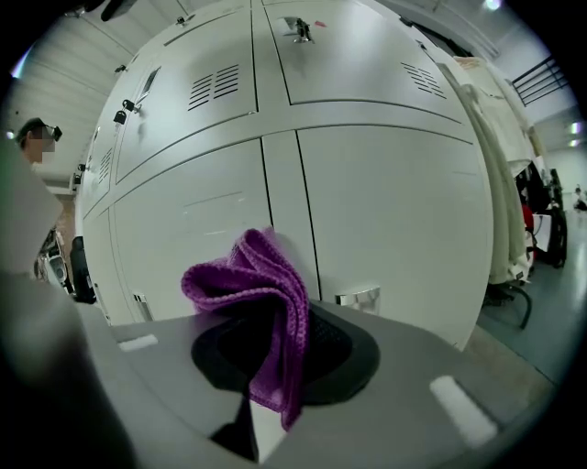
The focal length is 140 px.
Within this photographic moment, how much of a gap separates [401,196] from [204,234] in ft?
0.608

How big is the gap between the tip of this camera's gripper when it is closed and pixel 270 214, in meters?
0.068

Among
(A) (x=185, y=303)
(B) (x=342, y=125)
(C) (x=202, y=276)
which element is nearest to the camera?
(C) (x=202, y=276)

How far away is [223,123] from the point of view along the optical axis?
108mm

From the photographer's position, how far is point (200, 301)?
0.066m

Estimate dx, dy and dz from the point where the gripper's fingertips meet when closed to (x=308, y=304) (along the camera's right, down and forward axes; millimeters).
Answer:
(18, -5, -22)

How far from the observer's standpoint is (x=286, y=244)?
0.374ft

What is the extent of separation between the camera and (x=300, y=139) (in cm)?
10.6

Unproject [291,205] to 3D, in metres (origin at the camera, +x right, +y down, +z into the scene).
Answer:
(-0.001, -0.021, 0.111)

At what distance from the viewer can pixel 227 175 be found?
4.41 inches

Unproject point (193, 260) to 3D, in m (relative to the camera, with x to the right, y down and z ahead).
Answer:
(-0.099, 0.029, 0.121)

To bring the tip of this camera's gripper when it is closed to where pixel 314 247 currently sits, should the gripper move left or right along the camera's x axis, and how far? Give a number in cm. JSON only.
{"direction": "right", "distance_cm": 2.5}

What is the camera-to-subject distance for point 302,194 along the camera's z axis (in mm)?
110

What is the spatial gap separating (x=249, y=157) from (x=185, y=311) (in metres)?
0.187

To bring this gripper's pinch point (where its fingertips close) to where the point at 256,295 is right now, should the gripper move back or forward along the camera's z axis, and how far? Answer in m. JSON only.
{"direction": "back", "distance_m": 0.031}

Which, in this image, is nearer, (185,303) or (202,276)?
(202,276)

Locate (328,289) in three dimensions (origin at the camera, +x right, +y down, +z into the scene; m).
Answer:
(0.032, 0.051, 0.115)

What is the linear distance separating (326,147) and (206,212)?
0.121 metres

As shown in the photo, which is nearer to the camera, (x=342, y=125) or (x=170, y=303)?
(x=342, y=125)

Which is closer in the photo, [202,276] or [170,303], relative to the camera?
[202,276]

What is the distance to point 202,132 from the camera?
0.110m

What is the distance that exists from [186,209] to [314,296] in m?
0.148

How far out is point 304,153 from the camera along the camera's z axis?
10.7 cm

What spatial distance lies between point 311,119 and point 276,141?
38 millimetres

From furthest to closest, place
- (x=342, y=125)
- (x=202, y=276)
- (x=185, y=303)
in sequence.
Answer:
(x=185, y=303) → (x=342, y=125) → (x=202, y=276)

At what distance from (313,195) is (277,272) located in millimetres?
66

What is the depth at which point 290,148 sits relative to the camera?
0.107 meters
